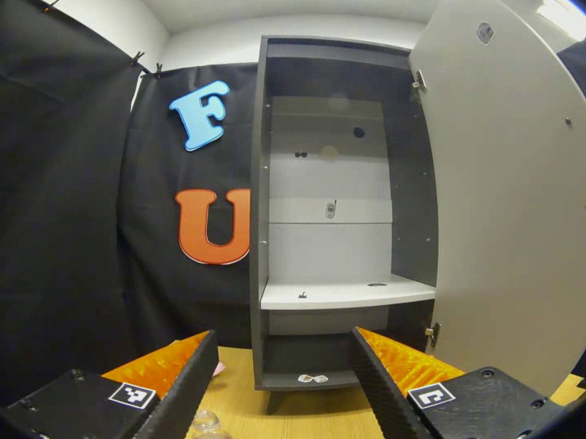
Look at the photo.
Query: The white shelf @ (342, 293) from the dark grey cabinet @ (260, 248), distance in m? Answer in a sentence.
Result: The 3D distance between the white shelf @ (342, 293) and the dark grey cabinet @ (260, 248) comes to 0.180 metres.
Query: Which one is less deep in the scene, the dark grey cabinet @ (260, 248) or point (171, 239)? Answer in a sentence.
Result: Looking at the dark grey cabinet @ (260, 248) and point (171, 239), the camera sits closer to the dark grey cabinet @ (260, 248).
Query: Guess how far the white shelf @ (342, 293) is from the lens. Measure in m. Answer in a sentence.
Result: Along the camera's viewing axis, the white shelf @ (342, 293) is 0.461 metres out.
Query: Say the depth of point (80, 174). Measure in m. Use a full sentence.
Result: The distance between the camera and point (80, 174) comes out to 0.654 metres.
